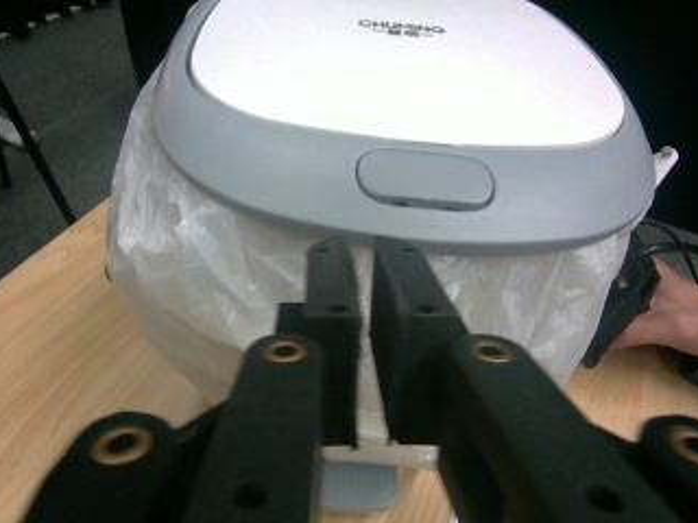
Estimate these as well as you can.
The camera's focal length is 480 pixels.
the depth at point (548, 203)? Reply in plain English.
The depth is 146 millimeters.
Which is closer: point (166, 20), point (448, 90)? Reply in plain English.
Point (448, 90) sits closer.
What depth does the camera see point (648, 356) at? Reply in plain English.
418 millimeters, roughly.
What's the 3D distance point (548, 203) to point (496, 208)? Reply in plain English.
I'd say 18 millimeters.
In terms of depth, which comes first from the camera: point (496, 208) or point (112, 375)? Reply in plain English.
Point (496, 208).
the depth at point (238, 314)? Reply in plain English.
Point (238, 314) sits about 141 millimeters away.
